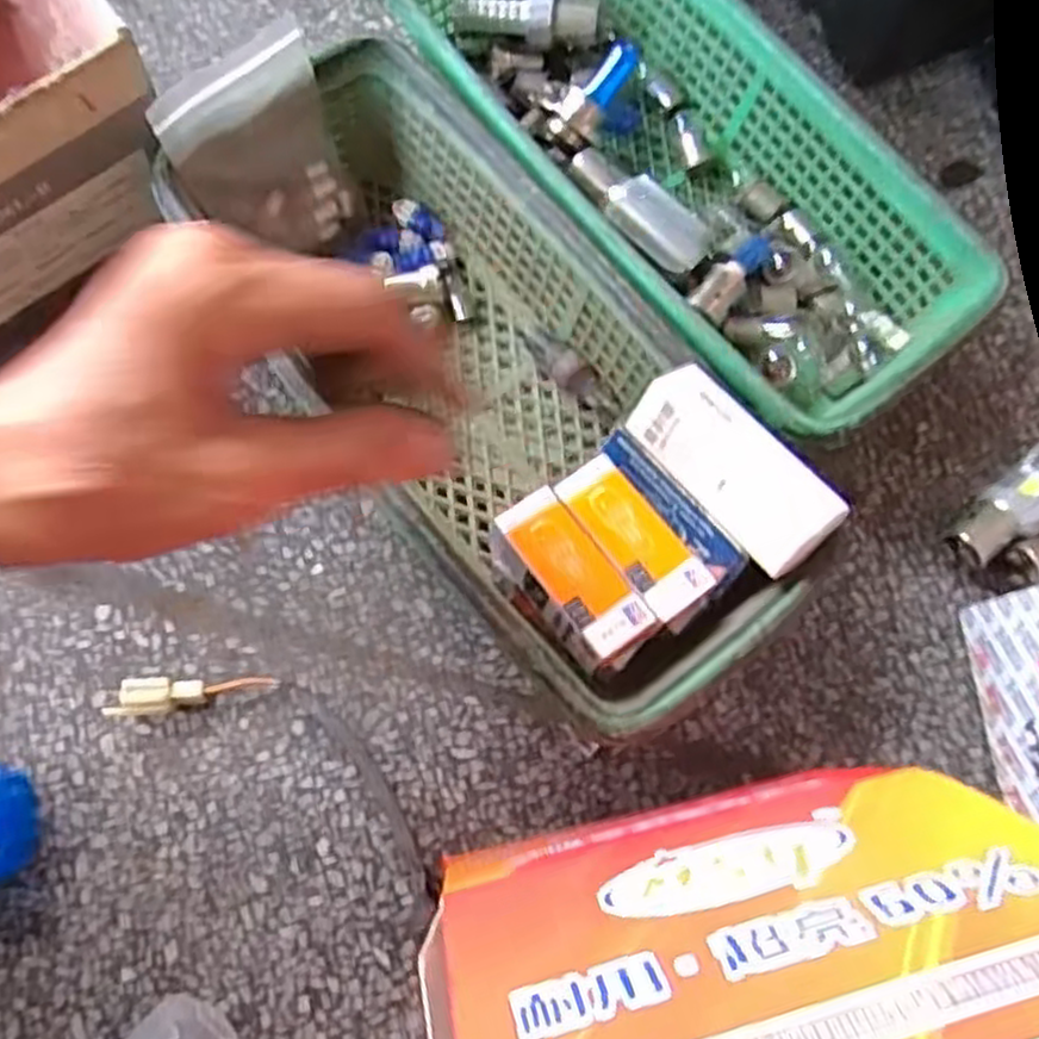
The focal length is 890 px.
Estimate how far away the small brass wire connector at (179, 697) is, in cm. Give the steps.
Opposite edges: (115, 691), (273, 690)
Actual size ≈ 6.3 cm
Size in the image = √((273 − 115)² + (691 − 690)²) = 158 px
Distance from the camera = focal length × actual size ÷ size in the image = 890 × 6.3 ÷ 158 = 35.5 cm
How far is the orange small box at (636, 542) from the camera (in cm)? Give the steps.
Opposite edges: (582, 467), (698, 610)
Actual size ≈ 6.9 cm
Size in the image = √((698 − 582)² + (610 − 467)²) = 184 px
Distance from the camera = focal length × actual size ÷ size in the image = 890 × 6.9 ÷ 184 = 33.4 cm
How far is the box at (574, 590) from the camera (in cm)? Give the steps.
Opposite edges: (507, 510), (630, 656)
Actual size ≈ 7.1 cm
Size in the image = √((630 − 507)² + (656 − 510)²) = 191 px
Distance from the camera = focal length × actual size ÷ size in the image = 890 × 7.1 ÷ 191 = 33.1 cm
